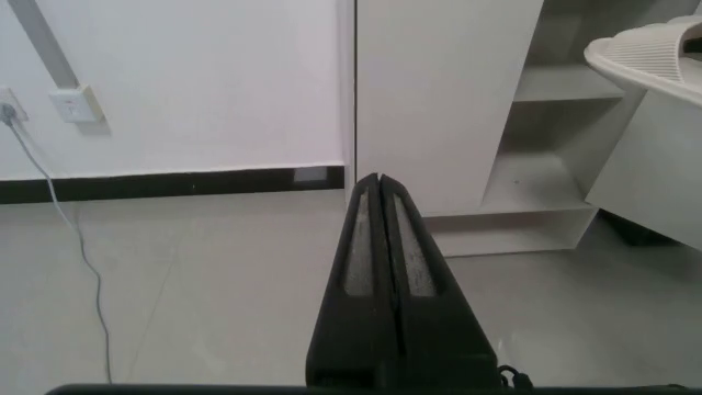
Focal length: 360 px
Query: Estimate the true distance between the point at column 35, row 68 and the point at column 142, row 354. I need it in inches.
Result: About 26.1 in.
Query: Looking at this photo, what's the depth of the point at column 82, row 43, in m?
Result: Maybe 0.750 m.
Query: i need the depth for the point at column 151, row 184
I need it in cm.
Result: The point at column 151, row 184 sits about 97.4 cm away.
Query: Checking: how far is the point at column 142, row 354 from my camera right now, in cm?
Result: Around 69.6 cm.
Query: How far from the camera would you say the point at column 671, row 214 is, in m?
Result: 0.681 m, roughly.
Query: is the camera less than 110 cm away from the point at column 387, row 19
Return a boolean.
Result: True
